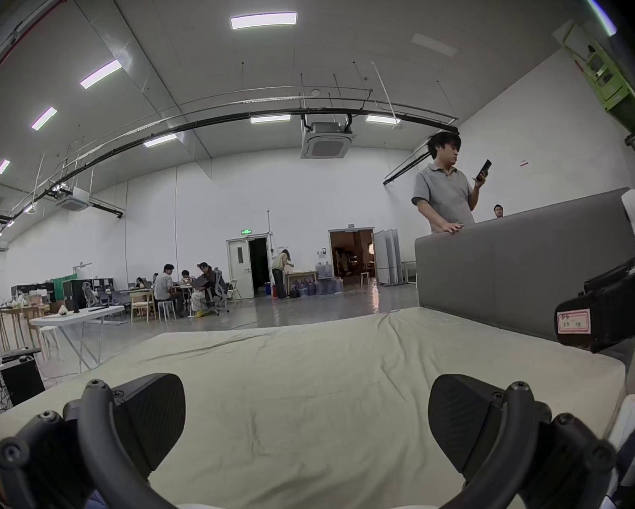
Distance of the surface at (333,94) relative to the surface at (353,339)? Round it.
605 centimetres
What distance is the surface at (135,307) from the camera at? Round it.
386 centimetres
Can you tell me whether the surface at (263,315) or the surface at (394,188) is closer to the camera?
the surface at (263,315)
